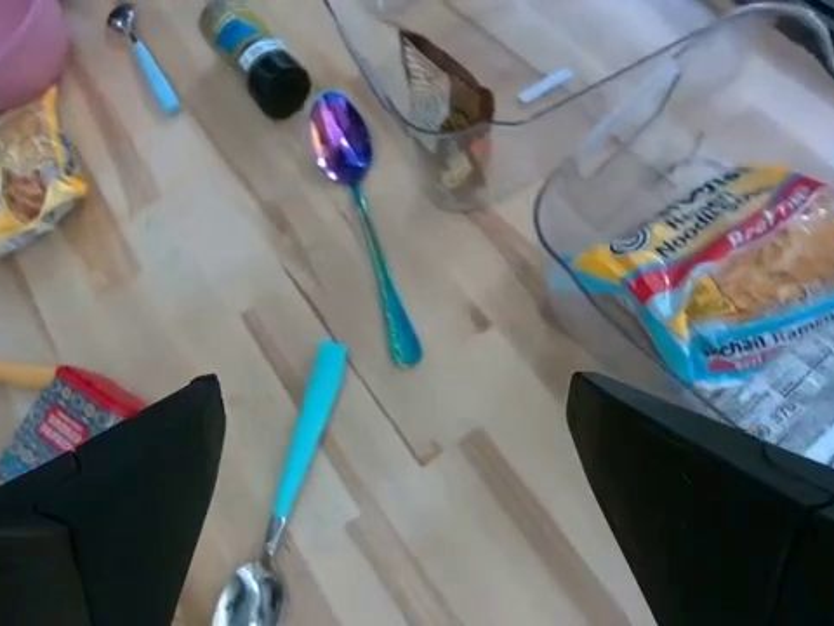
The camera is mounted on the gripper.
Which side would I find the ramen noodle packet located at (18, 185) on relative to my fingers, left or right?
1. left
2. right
1
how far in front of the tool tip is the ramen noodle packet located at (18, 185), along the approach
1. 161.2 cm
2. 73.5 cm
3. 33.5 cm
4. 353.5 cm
3
